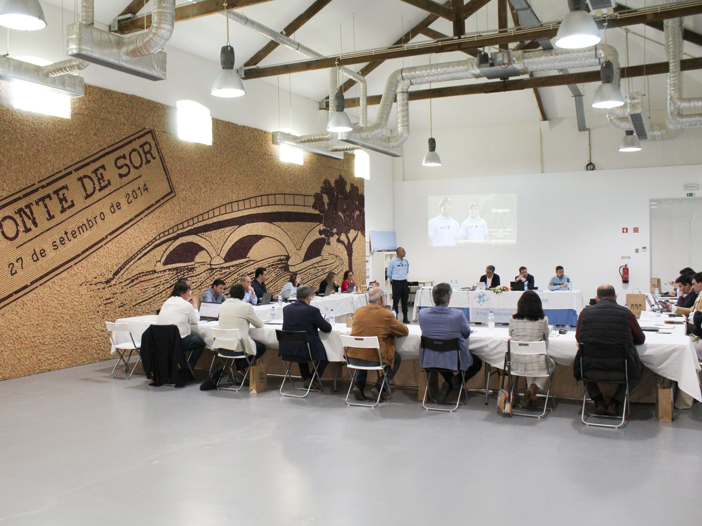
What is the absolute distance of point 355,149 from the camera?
10.8 metres

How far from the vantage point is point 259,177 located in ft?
33.1

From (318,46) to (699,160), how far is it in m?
8.55

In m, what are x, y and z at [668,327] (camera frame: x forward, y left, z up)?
(5.27, -2.84, -0.58)

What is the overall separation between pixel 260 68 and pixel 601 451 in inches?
309

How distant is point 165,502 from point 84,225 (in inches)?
190

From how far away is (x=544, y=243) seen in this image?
13.6 m

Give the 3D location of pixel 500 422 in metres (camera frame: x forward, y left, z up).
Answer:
(4.57, -1.16, -1.25)

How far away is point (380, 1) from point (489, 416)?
7170 mm

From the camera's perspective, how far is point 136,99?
305 inches

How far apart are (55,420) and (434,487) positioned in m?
3.21

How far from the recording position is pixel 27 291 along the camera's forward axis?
641 cm

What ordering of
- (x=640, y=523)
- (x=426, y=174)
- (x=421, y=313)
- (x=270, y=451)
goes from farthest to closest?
(x=426, y=174) → (x=421, y=313) → (x=270, y=451) → (x=640, y=523)

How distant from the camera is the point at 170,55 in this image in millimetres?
8295

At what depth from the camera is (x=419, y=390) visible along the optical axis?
5.27 meters

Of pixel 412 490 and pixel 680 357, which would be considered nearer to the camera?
pixel 412 490

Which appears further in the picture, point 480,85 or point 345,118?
point 480,85

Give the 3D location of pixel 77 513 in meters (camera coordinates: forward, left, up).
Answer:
(2.99, 1.42, -1.30)

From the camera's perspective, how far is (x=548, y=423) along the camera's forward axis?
451cm

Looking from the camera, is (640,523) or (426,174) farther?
(426,174)

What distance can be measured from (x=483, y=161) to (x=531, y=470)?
1154cm

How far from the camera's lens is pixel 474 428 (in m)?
4.43

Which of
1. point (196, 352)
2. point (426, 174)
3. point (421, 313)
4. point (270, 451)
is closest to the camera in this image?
point (270, 451)
